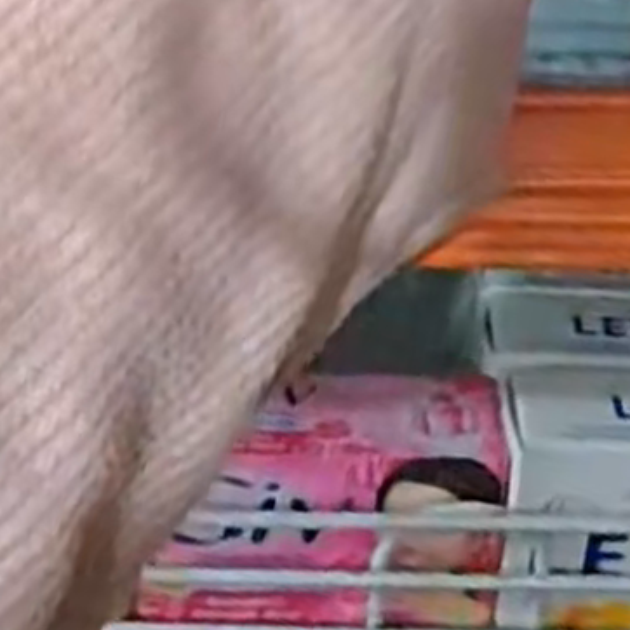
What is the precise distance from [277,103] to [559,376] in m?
0.18

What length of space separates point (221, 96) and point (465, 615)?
0.21 metres

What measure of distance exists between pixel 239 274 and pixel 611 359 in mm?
184

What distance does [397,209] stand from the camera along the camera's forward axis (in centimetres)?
19.7

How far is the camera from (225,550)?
0.32 metres

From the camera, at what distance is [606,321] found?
1.114 ft

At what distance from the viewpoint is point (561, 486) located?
30.2 centimetres

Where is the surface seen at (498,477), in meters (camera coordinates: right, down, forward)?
(0.044, 0.039, 0.303)

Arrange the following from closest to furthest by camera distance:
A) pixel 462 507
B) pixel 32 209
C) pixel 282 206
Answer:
pixel 32 209, pixel 282 206, pixel 462 507

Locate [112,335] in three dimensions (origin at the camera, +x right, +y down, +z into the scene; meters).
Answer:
(-0.024, 0.002, 0.148)

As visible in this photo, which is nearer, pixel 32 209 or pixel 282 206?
pixel 32 209

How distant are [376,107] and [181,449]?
5.3 centimetres

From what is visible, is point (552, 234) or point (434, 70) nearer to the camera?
point (434, 70)

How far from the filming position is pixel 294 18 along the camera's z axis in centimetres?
16.0

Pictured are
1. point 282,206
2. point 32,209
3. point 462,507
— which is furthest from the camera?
point 462,507

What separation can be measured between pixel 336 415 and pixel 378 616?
0.180 feet

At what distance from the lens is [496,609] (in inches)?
12.83

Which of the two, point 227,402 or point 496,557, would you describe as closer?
point 227,402

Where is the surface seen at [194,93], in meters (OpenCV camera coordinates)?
(-0.015, -0.027, 0.153)

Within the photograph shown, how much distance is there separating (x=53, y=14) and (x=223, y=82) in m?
0.02

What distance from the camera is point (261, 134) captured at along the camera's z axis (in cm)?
15.9

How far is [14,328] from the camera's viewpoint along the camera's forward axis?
14.3cm

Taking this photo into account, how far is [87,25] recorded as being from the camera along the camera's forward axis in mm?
150
